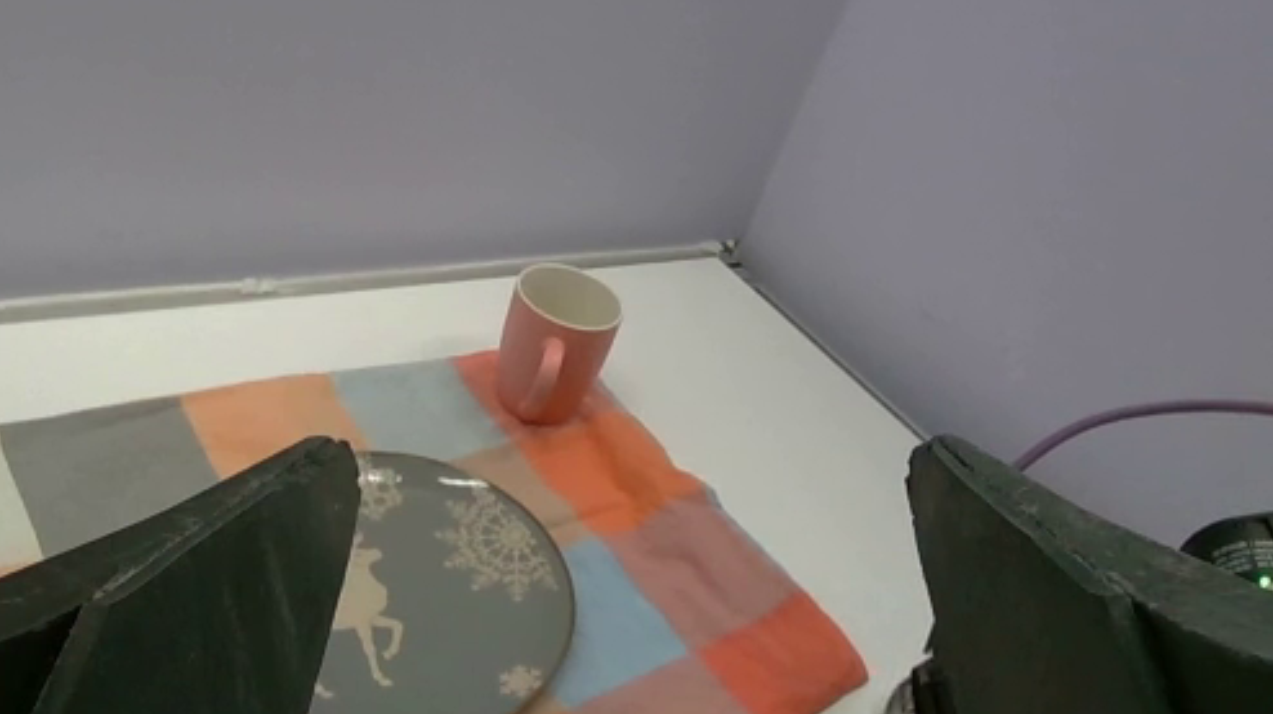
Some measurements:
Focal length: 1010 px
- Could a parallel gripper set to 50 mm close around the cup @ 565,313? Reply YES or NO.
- NO.
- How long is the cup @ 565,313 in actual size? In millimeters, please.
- 117 mm.
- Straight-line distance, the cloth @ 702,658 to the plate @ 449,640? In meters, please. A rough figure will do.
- 0.16 m.
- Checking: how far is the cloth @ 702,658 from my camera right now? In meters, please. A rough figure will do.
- 0.63 m.
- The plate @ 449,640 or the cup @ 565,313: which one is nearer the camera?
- The plate.
